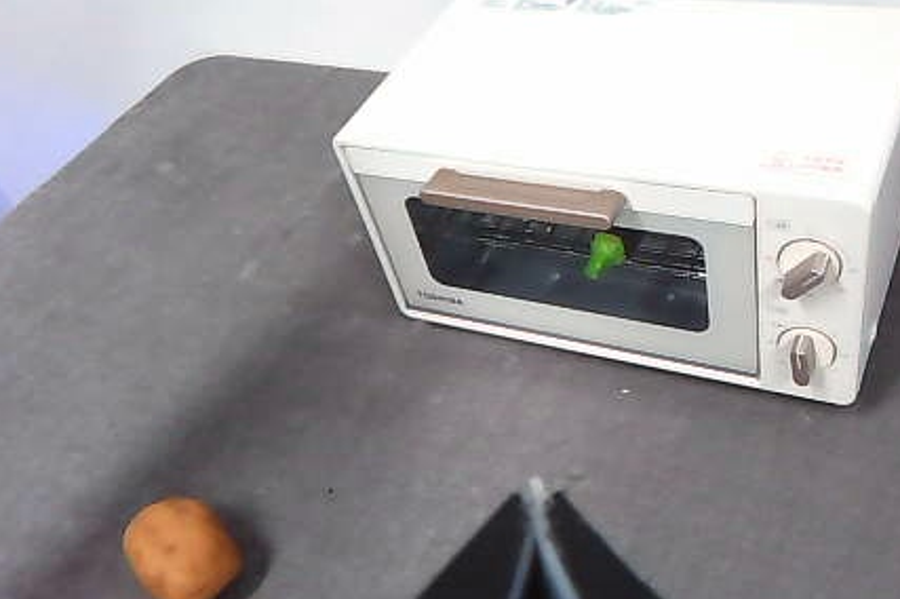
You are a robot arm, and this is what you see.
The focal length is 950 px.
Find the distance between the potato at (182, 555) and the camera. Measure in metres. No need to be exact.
0.62 metres
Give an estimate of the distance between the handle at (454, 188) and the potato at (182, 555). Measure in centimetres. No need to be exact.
30 centimetres
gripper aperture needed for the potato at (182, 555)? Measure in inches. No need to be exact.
3 inches
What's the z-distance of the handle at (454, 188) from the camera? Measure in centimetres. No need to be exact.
62 centimetres
